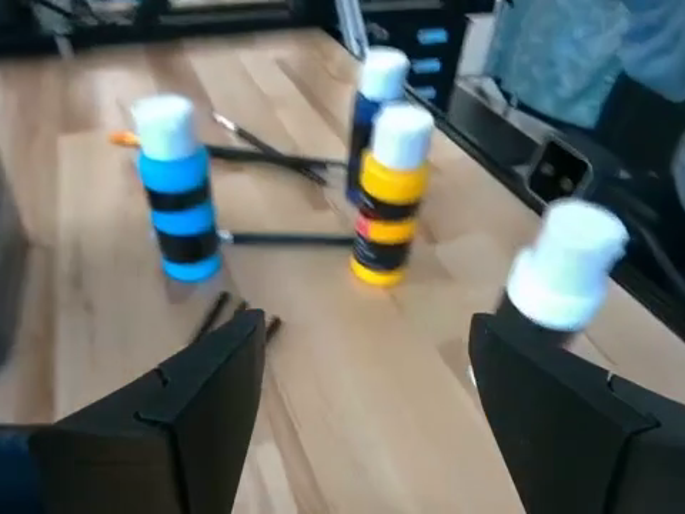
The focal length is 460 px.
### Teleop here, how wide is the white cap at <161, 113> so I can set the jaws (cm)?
Approximately 2.5 cm

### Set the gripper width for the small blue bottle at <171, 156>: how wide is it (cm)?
Approximately 3.0 cm

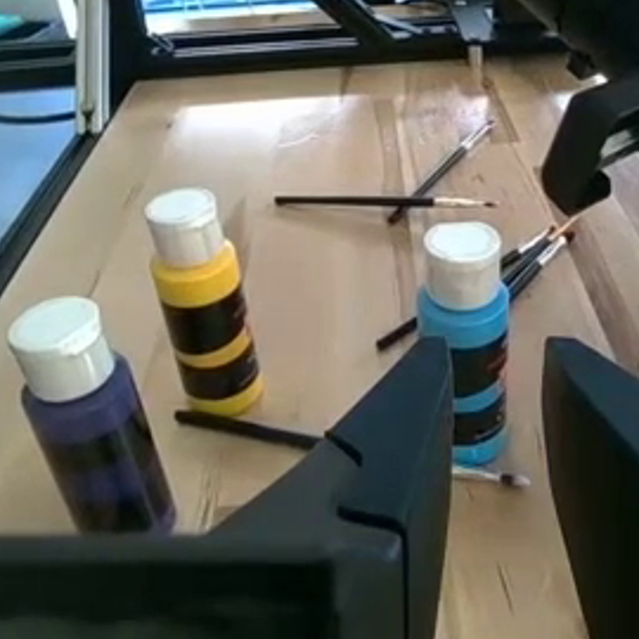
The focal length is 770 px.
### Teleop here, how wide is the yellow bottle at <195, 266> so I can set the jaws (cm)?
Approximately 3.1 cm

